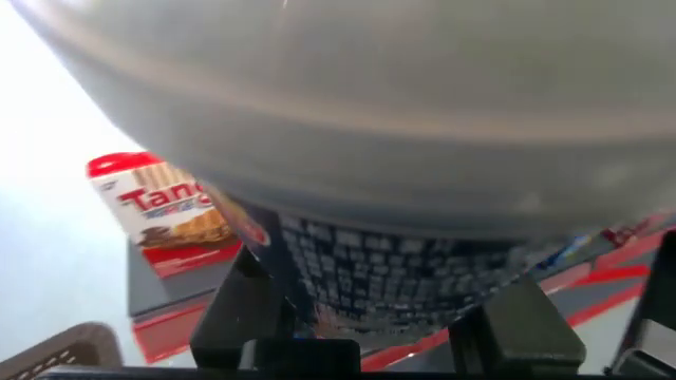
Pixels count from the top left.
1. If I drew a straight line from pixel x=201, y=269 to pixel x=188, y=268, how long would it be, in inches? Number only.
0.5
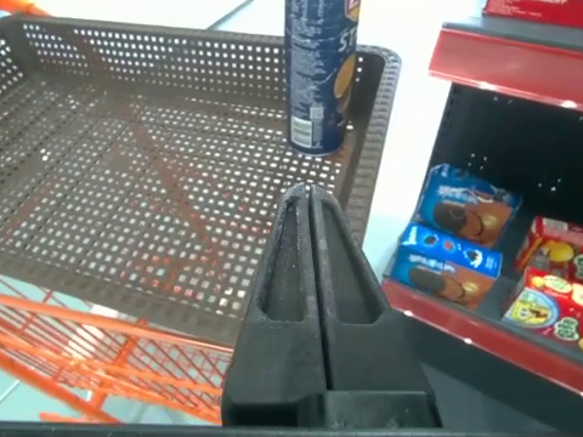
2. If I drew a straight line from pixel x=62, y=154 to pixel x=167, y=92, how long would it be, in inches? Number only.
6.1
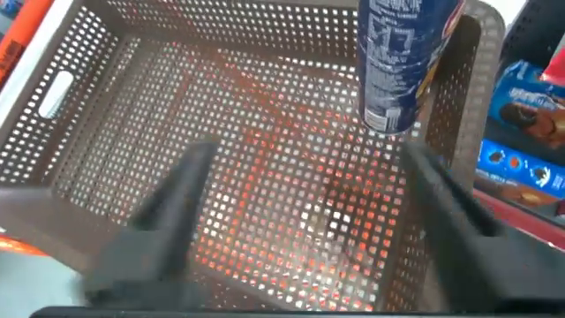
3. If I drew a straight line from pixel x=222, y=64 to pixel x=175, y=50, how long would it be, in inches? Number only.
3.5
